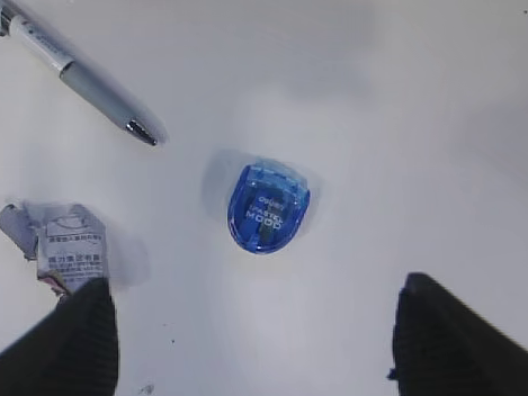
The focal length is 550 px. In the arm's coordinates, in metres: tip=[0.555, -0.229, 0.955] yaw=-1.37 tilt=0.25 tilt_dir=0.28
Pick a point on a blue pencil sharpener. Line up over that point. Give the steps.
Blue pencil sharpener: pixel (269, 209)
Going straight down, the gripper lands at: (252, 172)
Gap right in the image: about 0.009 m
Gap up in the image: about -0.017 m
Image right, in the arm's axes = (cos(yaw), sin(yaw)) = (cos(-1.37), sin(-1.37)) = (0.199, -0.980)
Image up, in the arm's axes = (-sin(yaw), cos(yaw)) = (0.980, 0.199)
Move = gap right * image right + gap up * image up = 0.009 * (0.199, -0.980) + (-0.017) * (0.980, 0.199) = (-0.015, -0.012) m
Goal = tip + move = (0.555, -0.229) + (-0.015, -0.012) = (0.540, -0.241) m
Length of the move = sqrt((-0.015)^2 + (-0.012)^2) = 0.019 m
Lined up to begin with (within 0.02 m)? 0.019 < 0.02, so yes
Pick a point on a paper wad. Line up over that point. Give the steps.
Paper wad: pixel (65, 248)
Going straight down, the gripper lands at: (252, 172)
Gap right in the image: about -0.089 m
Gap up in the image: about -0.034 m
Image right, in the arm's axes = (cos(yaw), sin(yaw)) = (cos(-1.37), sin(-1.37)) = (0.199, -0.980)
Image up, in the arm's axes = (-sin(yaw), cos(yaw)) = (0.980, 0.199)
Move = gap right * image right + gap up * image up = -0.089 * (0.199, -0.980) + (-0.034) * (0.980, 0.199) = (-0.051, 0.080) m
Goal = tip + move = (0.555, -0.229) + (-0.051, 0.080) = (0.504, -0.149) m
Length of the move = sqrt((-0.051)^2 + 0.080^2) = 0.095 m
Lined up to begin with (within 0.02 m)? 0.095 >= 0.02, so no
